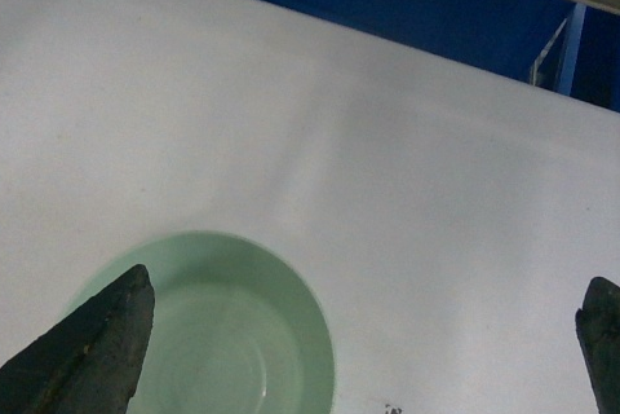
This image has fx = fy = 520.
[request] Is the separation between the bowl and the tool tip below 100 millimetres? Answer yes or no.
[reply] no
